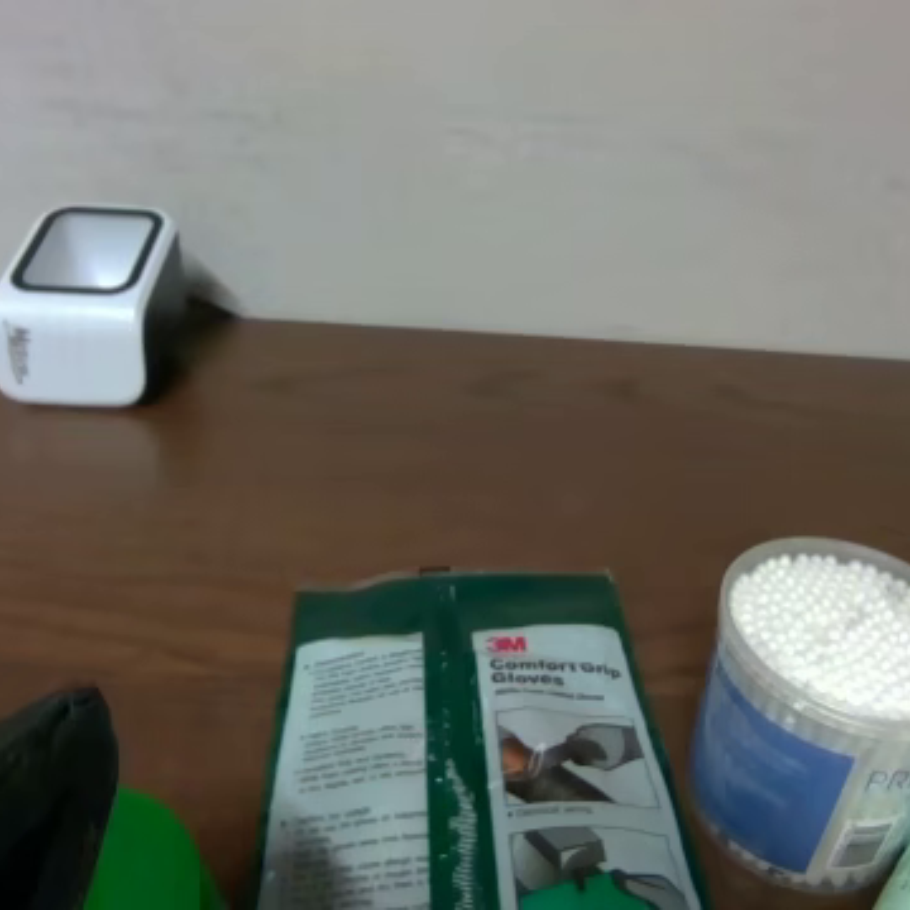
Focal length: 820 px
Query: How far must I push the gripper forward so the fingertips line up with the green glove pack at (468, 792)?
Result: About 11.9 cm.
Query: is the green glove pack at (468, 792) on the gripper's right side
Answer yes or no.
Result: No.
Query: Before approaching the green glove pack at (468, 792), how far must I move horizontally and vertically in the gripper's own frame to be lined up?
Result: Left by 1.6 cm and down by 13.5 cm.
